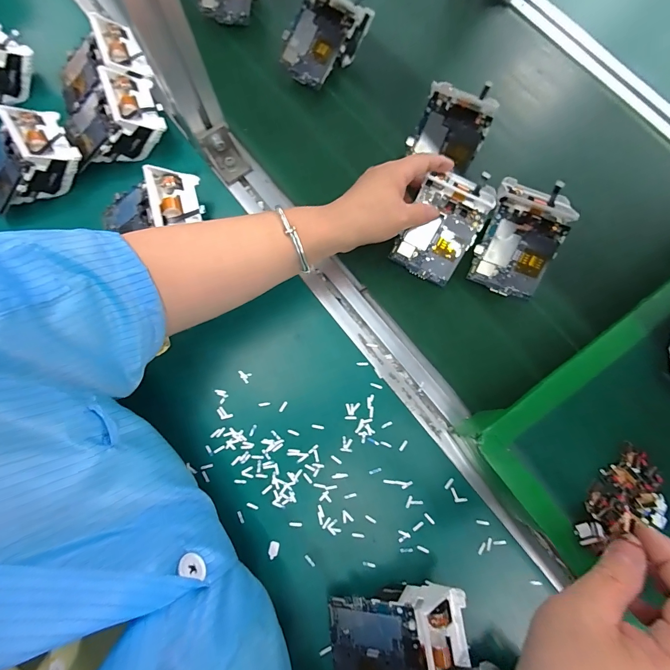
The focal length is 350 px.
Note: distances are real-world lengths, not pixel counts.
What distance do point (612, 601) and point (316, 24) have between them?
0.581 metres

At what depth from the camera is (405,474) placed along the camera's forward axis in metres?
0.344

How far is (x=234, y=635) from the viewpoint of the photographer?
0.214 metres

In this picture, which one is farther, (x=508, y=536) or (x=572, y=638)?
(x=508, y=536)

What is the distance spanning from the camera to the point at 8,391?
0.175 meters

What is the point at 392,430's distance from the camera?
35.3cm

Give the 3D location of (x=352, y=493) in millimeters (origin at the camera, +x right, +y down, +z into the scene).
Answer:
(17, 154, 342)

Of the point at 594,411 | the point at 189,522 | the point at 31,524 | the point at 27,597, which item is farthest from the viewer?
the point at 594,411

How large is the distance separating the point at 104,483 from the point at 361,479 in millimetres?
219

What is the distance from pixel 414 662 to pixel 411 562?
0.070 meters

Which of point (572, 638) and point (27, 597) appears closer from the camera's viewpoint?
point (27, 597)

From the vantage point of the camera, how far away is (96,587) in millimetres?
163

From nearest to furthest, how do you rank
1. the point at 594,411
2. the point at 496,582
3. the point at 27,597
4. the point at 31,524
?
the point at 27,597, the point at 31,524, the point at 594,411, the point at 496,582

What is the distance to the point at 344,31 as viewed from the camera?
0.407 meters

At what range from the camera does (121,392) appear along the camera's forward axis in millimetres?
275

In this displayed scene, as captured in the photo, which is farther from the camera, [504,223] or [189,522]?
[504,223]

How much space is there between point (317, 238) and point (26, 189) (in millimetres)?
334

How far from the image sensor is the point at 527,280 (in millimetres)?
362

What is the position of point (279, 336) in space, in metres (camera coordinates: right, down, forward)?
(-0.059, 0.002, 0.377)

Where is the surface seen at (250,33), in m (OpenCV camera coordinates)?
(-0.110, -0.392, 0.457)

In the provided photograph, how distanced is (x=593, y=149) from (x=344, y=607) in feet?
2.215

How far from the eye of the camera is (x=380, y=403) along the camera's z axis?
0.359m

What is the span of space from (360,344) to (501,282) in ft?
0.529
